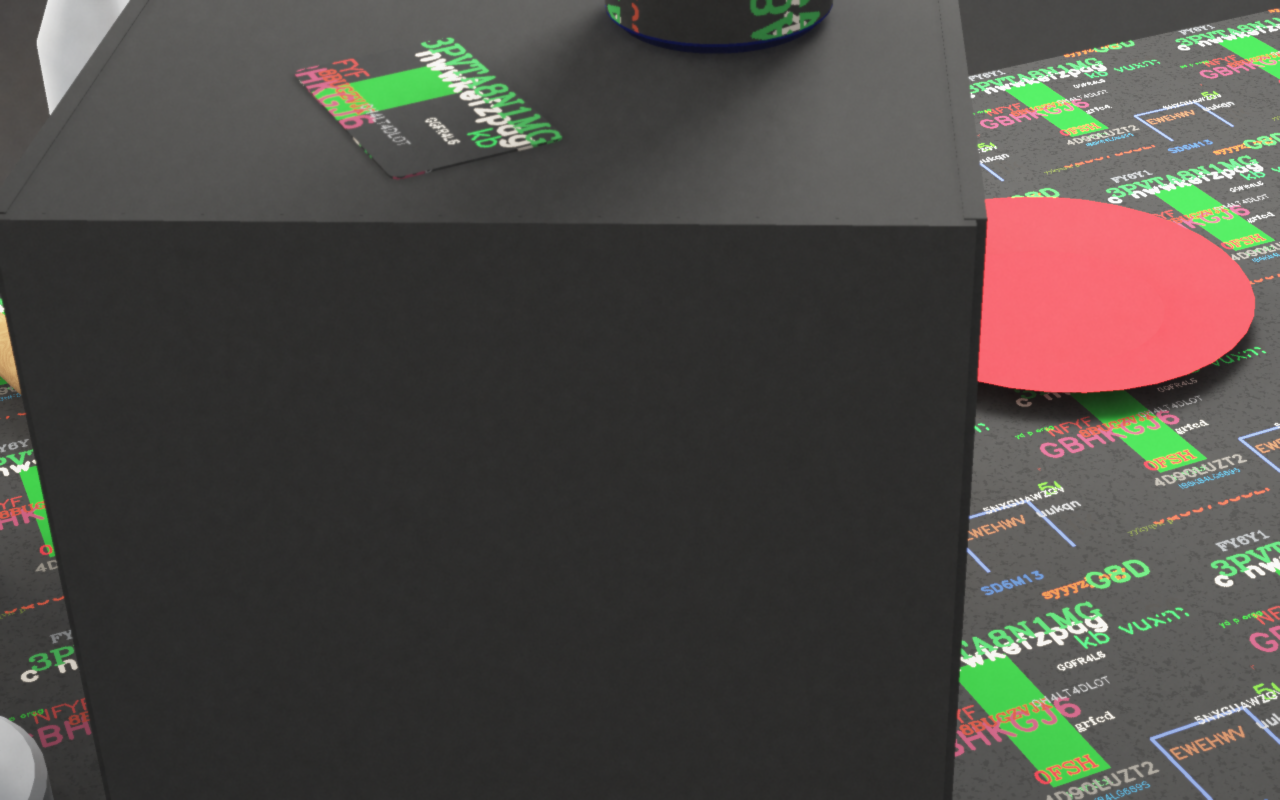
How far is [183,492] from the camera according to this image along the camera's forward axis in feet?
2.157

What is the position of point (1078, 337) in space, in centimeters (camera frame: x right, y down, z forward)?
(23.1, -3.3, 116.6)

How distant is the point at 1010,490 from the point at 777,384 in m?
0.457

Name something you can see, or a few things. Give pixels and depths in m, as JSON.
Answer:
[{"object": "plate", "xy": [1102, 297], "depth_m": 1.201}]

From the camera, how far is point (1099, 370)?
1.125 metres

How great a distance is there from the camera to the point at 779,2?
686 mm

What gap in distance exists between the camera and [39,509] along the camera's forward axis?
1.066 meters

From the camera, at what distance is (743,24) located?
2.248 feet

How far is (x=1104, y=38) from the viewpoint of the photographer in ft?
10.123

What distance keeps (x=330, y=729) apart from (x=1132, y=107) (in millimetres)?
871

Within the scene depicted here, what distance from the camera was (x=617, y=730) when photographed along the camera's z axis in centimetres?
69.5

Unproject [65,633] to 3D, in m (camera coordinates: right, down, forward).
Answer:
(-0.255, 0.104, 0.983)

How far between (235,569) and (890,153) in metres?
0.232

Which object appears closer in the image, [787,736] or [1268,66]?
[787,736]

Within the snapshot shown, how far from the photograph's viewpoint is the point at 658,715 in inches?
27.19

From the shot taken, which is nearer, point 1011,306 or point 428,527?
point 428,527

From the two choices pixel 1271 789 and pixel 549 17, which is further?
pixel 1271 789

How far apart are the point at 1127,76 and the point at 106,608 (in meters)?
0.951
